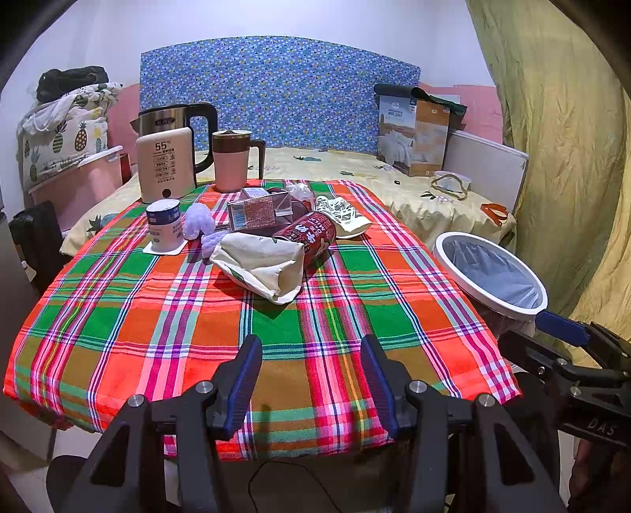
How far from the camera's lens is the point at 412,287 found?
0.891 ft

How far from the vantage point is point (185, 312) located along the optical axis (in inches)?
7.98

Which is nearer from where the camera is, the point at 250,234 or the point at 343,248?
the point at 250,234

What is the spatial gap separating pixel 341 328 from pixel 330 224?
5.35 inches

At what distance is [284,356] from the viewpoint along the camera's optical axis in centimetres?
17.7

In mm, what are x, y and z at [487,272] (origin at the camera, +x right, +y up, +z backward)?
(373, -27, -434)

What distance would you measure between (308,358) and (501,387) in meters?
0.187

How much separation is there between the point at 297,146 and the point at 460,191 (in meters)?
1.056

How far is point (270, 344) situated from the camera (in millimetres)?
186

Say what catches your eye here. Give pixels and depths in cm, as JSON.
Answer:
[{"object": "kettle", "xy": [168, 157], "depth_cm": 41.6}, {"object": "cream paper bag", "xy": [259, 266], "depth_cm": 23.2}, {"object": "brown carton", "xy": [257, 213], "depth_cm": 26.0}, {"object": "white patterned packet", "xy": [344, 217], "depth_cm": 37.5}, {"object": "desk", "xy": [118, 324], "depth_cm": 17.4}, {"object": "white cup", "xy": [164, 225], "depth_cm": 27.0}]

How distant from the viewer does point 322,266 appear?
0.954 feet

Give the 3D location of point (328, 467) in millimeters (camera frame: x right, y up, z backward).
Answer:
(35, -517, -436)

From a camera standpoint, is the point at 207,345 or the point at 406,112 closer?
the point at 207,345

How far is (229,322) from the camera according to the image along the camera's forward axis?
0.658ft

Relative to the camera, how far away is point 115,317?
17.9cm

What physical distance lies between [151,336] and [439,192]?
47.95 inches

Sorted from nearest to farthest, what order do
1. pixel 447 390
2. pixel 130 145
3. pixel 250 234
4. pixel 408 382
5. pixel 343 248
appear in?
pixel 408 382, pixel 447 390, pixel 250 234, pixel 343 248, pixel 130 145

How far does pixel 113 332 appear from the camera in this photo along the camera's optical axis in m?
0.164
